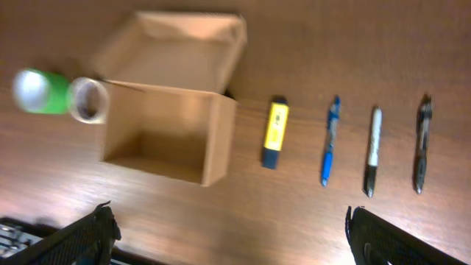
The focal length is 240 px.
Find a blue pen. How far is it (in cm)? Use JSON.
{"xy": [334, 112], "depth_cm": 38.0}
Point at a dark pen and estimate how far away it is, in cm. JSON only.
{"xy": [424, 118], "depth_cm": 34.8}
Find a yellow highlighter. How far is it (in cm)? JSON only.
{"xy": [278, 111], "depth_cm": 39.4}
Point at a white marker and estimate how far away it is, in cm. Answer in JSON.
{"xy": [370, 171], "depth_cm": 36.7}
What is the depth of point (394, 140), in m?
0.364
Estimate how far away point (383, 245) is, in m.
0.074
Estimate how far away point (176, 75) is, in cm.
37.2
